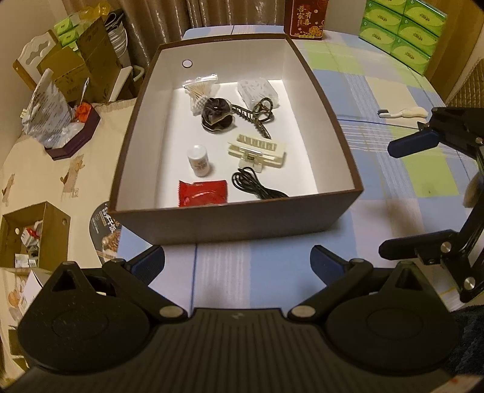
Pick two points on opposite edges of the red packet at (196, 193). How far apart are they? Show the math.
Real size ≈ 6.8 cm
Endpoints: (178, 193), (227, 193)
Size in the image = 227 - 178 = 49 px
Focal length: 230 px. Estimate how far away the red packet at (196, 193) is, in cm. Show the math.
Distance = focal length × real size / size in the image = 230 × 6.8 / 49 = 31.9 cm
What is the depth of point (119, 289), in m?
0.07
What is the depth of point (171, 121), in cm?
39.5
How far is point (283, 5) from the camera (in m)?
1.11
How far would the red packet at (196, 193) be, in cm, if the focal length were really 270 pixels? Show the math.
Distance = focal length × real size / size in the image = 270 × 6.8 / 49 = 37.5 cm
